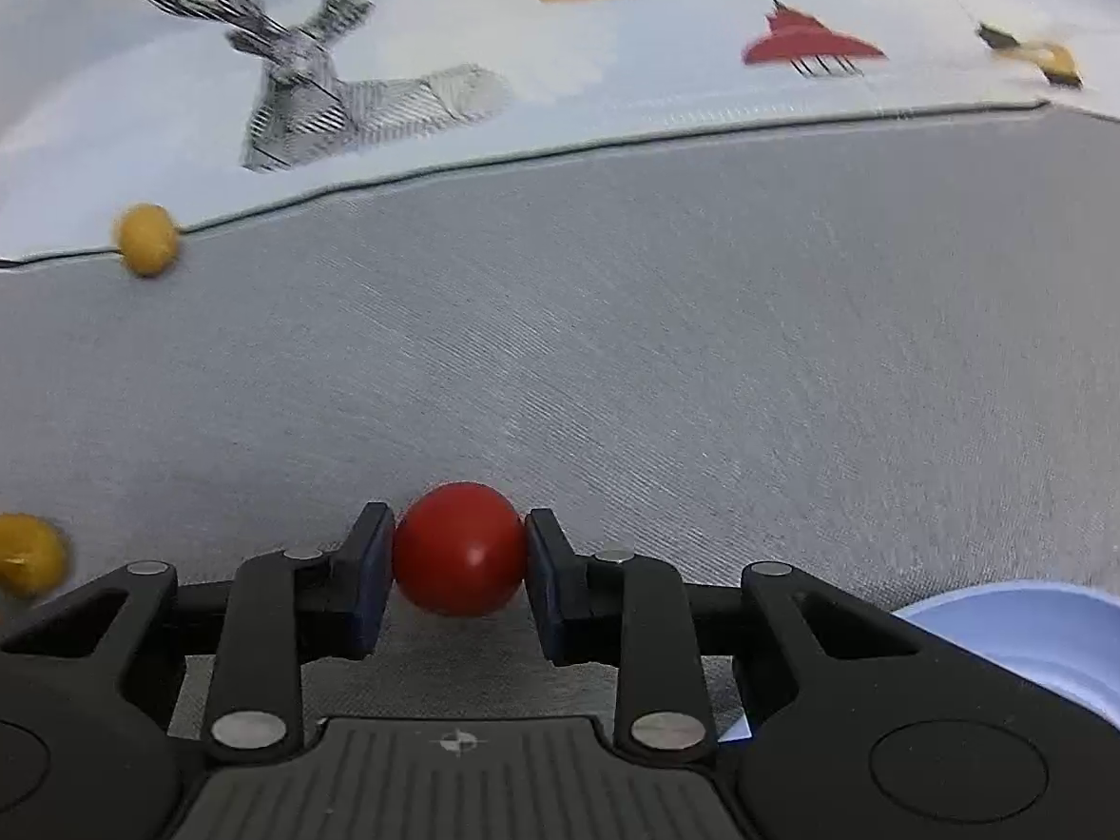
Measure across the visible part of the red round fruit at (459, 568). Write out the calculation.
Real size ≈ 2.6 cm
Edge pixels: (459, 482), (459, 616)
Apparent size = 616 - 482 = 134 px
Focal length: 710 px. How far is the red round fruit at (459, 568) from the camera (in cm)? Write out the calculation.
Depth = focal length × real size / apparent size = 710 × 2.6 / 134 = 13.8 cm
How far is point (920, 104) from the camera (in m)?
0.259
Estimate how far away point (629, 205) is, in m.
0.249
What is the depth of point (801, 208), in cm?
23.6
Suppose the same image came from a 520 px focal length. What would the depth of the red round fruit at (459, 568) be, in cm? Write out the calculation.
Depth = focal length × real size / apparent size = 520 × 2.6 / 134 = 10.1 cm
